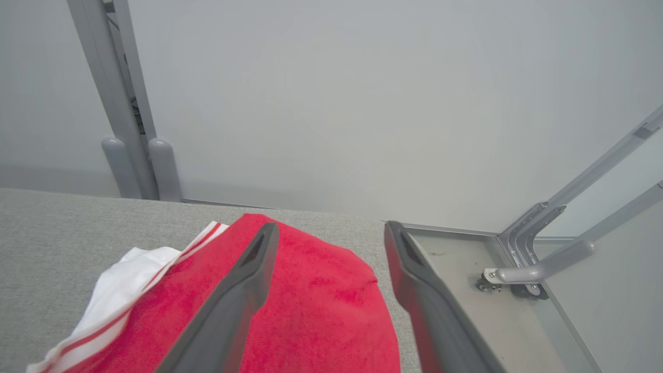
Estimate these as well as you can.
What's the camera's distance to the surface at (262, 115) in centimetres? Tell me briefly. About 48.6 cm.
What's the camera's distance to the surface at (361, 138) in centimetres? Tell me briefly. About 54.7 cm.
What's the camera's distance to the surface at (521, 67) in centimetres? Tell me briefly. About 45.7 cm.
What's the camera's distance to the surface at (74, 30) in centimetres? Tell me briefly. About 33.6 cm.
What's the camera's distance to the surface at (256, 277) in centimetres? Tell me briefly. About 8.1 cm.
